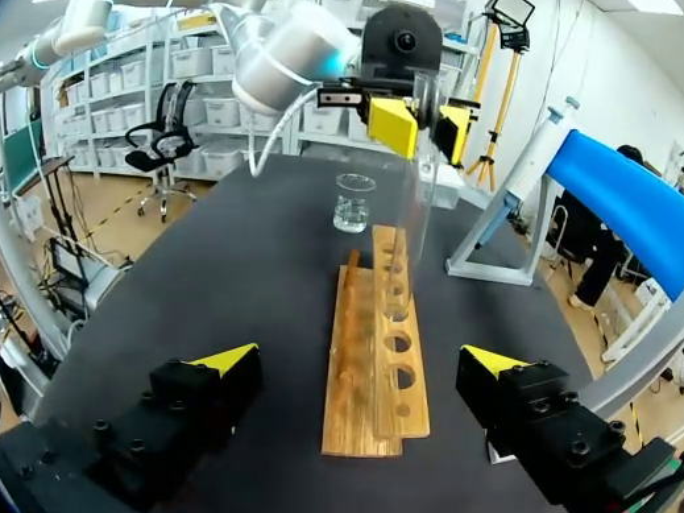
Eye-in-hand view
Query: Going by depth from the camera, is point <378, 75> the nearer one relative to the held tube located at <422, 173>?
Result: no
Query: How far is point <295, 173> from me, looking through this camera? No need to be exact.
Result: Depth: 26in.
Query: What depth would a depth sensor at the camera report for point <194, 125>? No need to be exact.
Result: That's 73in.
